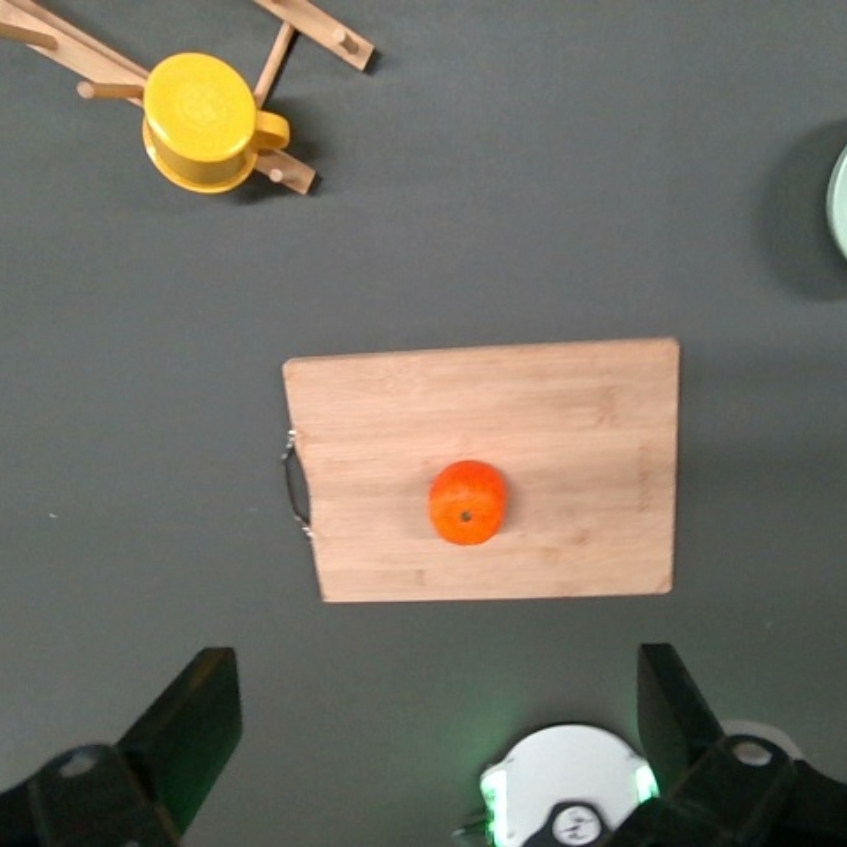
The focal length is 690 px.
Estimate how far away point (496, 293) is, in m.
0.564
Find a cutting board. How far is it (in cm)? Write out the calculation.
Position in the image: (574, 422)
Endpoints: (306, 480), (675, 465)
Span in pixels = sqrt((675 - 306)**2 + (480 - 465)**2) = 369 px
Real span ~ 32.7 cm
Depth = focal length * real span / span in pixels = 690 * 32.7 / 369 = 61.1 cm
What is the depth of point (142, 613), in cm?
68.9
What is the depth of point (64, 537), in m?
0.664
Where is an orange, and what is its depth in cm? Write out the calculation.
Position in the image: (468, 489)
Endpoints: (467, 459), (467, 544)
Span in pixels = 544 - 459 = 85 px
Real span ~ 7.3 cm
Depth = focal length * real span / span in pixels = 690 * 7.3 / 85 = 59.3 cm
